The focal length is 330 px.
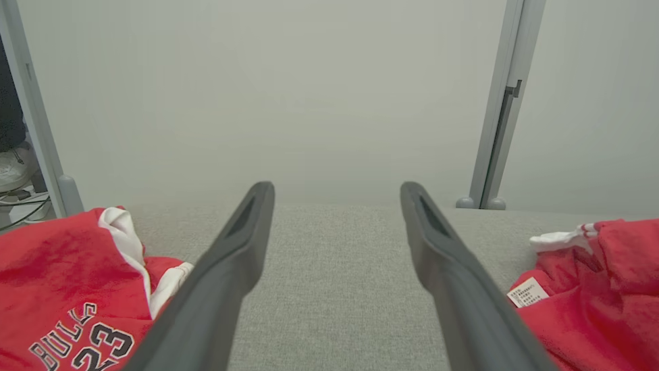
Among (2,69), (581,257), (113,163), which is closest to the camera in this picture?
(581,257)

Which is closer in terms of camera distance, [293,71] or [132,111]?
[293,71]

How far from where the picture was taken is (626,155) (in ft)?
2.127

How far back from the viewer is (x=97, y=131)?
75.5 cm

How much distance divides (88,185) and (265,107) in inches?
19.65

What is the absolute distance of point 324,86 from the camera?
0.656 meters

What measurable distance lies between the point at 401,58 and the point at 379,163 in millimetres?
222

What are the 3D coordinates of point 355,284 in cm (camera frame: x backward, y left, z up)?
(-30.4, -2.4, -9.0)

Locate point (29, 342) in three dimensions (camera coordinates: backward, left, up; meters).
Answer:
(-0.233, 0.207, -0.108)

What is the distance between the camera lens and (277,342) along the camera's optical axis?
25.2cm

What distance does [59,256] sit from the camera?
0.847 feet

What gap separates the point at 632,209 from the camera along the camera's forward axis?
69.8 cm

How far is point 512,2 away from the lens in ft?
1.828

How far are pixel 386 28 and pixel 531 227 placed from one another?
424mm

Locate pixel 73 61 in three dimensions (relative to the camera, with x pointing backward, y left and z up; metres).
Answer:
(-0.689, 0.535, 0.260)

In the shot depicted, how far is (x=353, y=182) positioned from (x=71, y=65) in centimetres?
64.6

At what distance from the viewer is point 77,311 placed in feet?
0.843

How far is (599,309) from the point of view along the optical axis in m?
0.225

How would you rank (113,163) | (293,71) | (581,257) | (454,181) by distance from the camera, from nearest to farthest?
(581,257) → (293,71) → (454,181) → (113,163)

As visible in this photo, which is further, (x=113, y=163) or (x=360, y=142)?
(x=113, y=163)

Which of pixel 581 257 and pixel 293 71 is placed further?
pixel 293 71

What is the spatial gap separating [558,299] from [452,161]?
0.478 metres

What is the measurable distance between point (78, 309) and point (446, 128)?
63.0 centimetres
